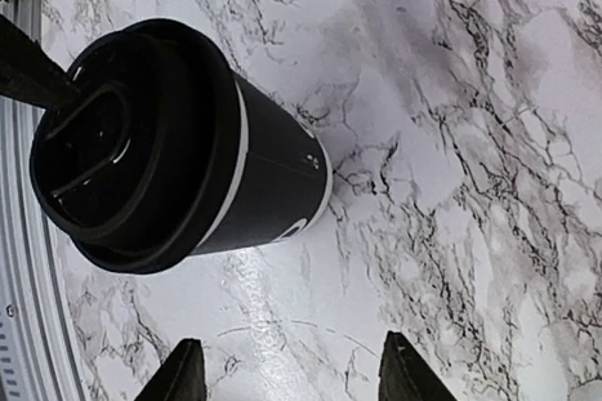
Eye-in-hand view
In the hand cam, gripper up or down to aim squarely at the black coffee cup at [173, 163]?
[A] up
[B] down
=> A
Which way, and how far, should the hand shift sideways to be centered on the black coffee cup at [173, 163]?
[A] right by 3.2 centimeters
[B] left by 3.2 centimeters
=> B
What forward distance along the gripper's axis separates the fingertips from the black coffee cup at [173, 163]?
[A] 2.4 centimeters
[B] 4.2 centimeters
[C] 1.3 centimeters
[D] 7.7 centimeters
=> B
